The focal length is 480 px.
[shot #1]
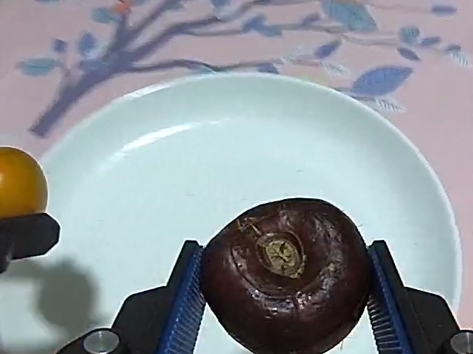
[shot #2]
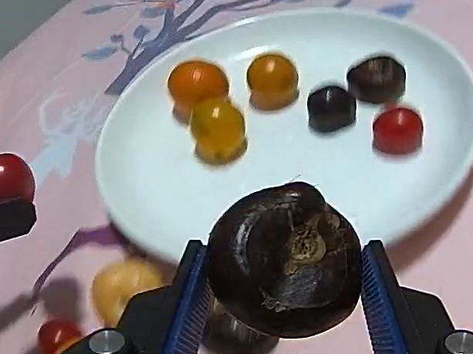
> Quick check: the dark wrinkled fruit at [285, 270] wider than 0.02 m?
yes
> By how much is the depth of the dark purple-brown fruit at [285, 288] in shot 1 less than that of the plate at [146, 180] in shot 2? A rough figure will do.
0.21 m
